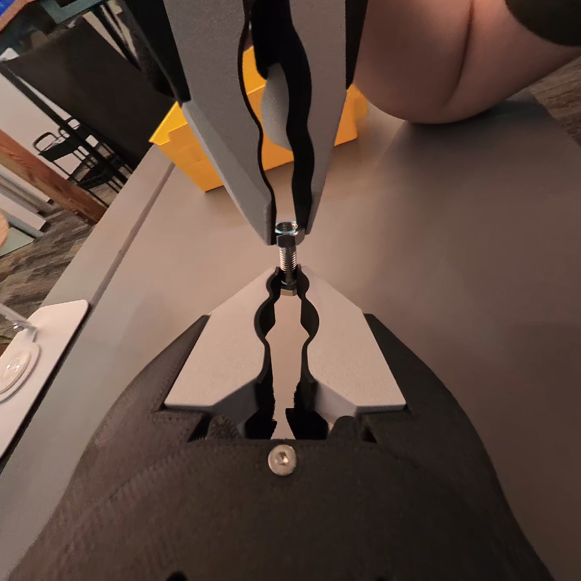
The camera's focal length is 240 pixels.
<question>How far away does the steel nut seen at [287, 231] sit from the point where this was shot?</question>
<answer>That's 0.127 m.</answer>
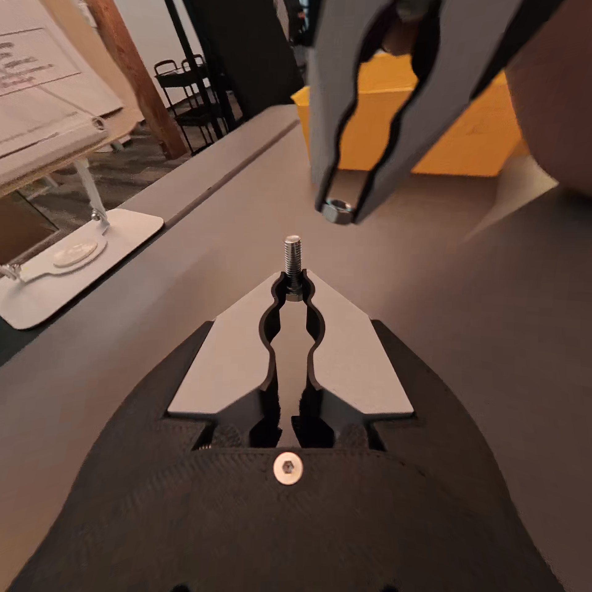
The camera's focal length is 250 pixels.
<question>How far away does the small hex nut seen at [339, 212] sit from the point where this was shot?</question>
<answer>That's 0.124 m.</answer>
